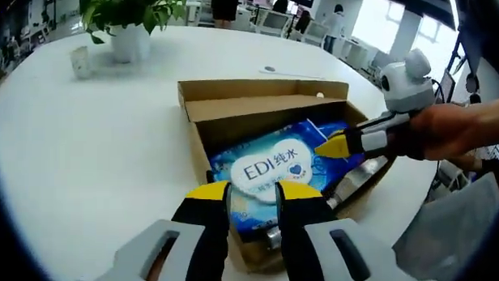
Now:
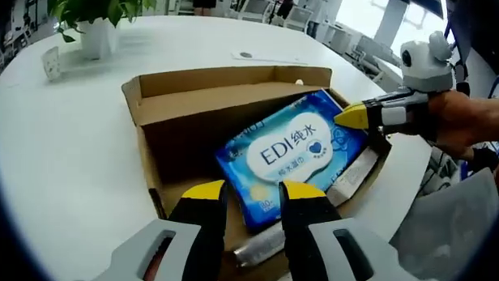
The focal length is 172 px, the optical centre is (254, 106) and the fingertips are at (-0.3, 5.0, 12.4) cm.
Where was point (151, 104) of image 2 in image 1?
[194, 107]
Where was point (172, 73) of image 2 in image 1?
[207, 81]
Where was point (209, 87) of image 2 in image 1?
[241, 96]
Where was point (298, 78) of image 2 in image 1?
[319, 92]
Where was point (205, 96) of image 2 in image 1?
[240, 103]
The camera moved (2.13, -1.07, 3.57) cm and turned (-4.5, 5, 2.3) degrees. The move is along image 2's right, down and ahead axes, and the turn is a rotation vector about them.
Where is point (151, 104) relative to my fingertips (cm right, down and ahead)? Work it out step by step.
In image 1: (194, 107)
Lens distortion: too large to triangulate
Depth ≈ 20.0 cm
Right of the camera ≈ -13.9 cm
Down from the camera ≈ -0.3 cm
From the fingertips = (right, down, depth) - fingertips = (-13.9, -0.3, 20.0) - (-0.3, 5.0, 12.4) = (-13.6, -5.3, 7.6) cm
Would closing now pinch that exact spot? no
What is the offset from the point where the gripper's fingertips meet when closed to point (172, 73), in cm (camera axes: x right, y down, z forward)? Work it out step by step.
In image 1: (207, 81)
Lens distortion: too large to triangulate
Depth ≈ 26.8 cm
Right of the camera ≈ -14.3 cm
Down from the camera ≈ -5.8 cm
From the fingertips = (right, down, depth) - fingertips = (-14.3, -5.8, 26.8) - (-0.3, 5.0, 12.4) = (-14.0, -10.8, 14.4) cm
Would closing now pinch that exact spot? no
